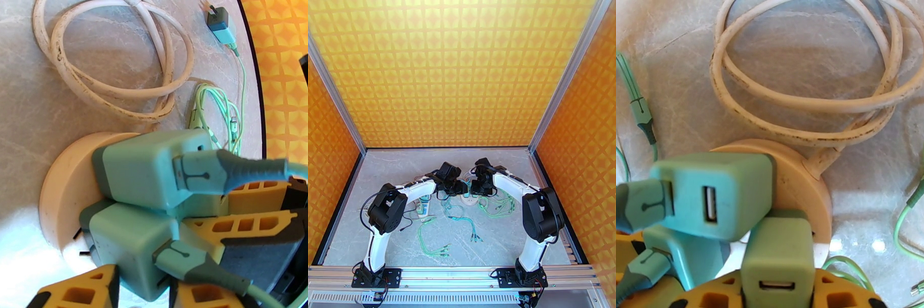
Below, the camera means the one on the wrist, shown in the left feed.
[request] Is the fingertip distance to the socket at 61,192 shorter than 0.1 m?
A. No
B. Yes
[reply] B
